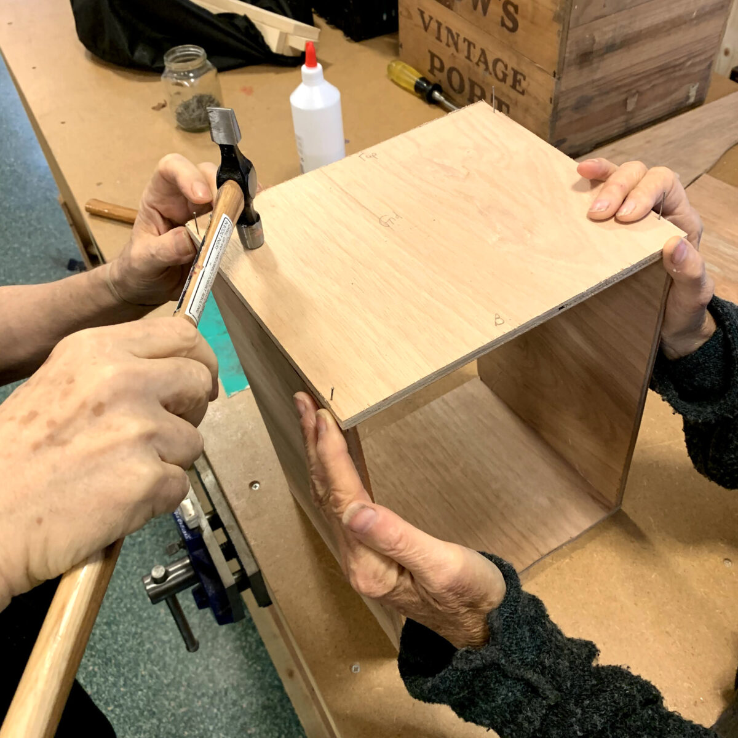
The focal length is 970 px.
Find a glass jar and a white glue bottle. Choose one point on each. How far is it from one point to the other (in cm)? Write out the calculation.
Glass jar: at (190, 86), depth ≈ 110.8 cm
White glue bottle: at (317, 117), depth ≈ 96.9 cm
Offset across the image ≈ 16.7 cm
Depth offset = 110.8 - 96.9 = 13.9 cm
Total distance = √(offset across the image² + depth offset²) = √(16.7² + 13.9²) = 21.7 cm
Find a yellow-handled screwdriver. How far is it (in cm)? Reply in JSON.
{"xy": [418, 84], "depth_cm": 113.0}
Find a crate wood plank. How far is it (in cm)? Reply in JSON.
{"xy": [428, 258], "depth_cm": 70.4}
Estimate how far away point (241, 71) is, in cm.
122.1
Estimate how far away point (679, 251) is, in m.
0.684
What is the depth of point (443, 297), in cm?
68.2
